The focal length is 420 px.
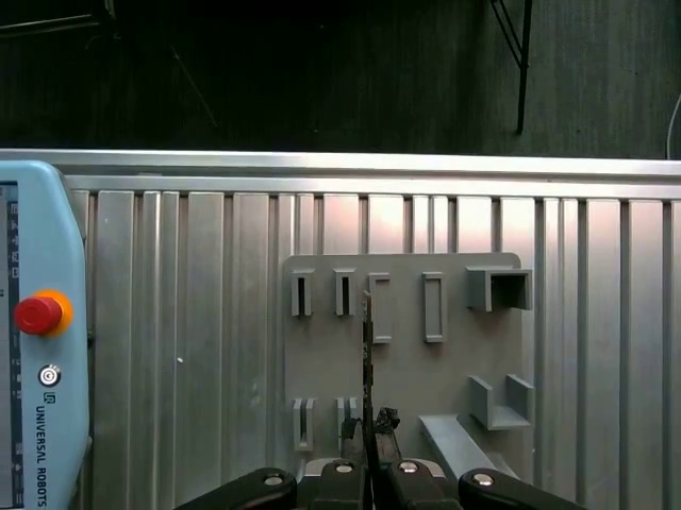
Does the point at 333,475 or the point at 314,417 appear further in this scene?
the point at 314,417

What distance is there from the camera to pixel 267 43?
3.893 feet

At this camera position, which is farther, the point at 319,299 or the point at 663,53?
the point at 663,53

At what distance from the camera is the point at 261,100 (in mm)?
1180

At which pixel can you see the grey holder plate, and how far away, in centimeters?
[404,367], 36.4 centimeters

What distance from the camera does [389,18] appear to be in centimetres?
119.9

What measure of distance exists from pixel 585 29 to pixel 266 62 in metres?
0.940

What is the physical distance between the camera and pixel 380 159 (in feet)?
1.218

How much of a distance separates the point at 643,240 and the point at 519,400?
0.189 m

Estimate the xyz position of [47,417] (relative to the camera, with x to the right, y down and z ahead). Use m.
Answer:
(-0.231, 0.124, 0.330)

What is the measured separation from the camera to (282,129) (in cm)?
117.9

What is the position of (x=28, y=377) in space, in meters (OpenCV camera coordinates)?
(-0.245, 0.093, 0.329)

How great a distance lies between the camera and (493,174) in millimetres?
377

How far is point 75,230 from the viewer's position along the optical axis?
33.6cm

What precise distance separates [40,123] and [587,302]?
137.7 cm

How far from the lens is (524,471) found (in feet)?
1.213

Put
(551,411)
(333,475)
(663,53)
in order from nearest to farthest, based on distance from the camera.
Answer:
(333,475) < (551,411) < (663,53)
